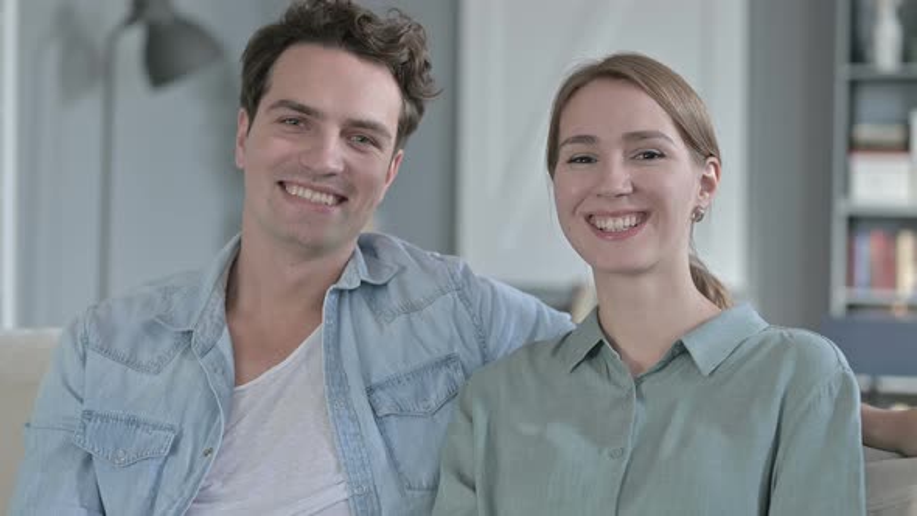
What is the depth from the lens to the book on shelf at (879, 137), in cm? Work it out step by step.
Edges: (849, 137), (908, 137)
True size across the view: about 23.6 cm
Size in pixels = 908 - 849 = 59 px
Focal length: about 1280 px
Depth = focal length * true size / size in pixels = 1280 * 23.6 / 59 = 512.0 cm
